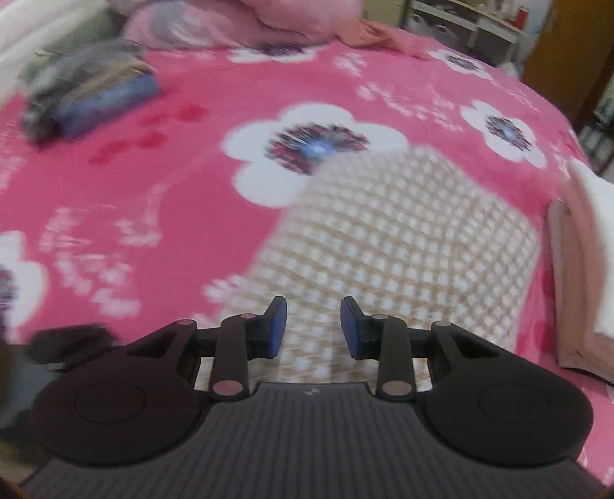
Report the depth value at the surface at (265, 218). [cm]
31.8 centimeters
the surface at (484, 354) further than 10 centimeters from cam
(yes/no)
No
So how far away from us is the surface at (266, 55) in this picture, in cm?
57.9 centimeters
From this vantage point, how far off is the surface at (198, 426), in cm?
4.5 centimeters
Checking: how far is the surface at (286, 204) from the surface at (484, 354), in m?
0.284 meters
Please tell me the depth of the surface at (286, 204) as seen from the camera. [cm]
33.2 centimeters
